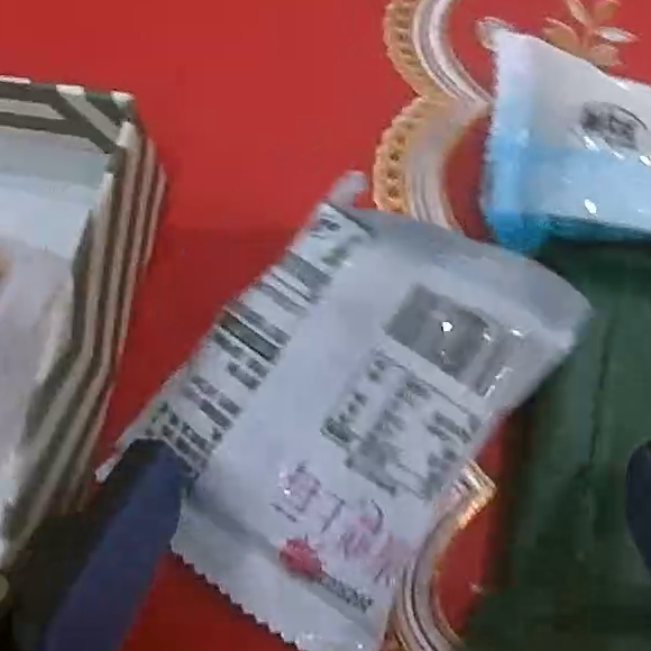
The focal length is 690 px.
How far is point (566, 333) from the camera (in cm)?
12.9
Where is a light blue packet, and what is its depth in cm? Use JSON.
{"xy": [587, 153], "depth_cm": 13.3}
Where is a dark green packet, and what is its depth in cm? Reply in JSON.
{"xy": [568, 603], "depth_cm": 11.7}
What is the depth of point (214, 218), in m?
0.147
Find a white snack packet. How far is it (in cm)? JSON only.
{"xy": [326, 421], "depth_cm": 11.5}
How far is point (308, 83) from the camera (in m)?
0.163
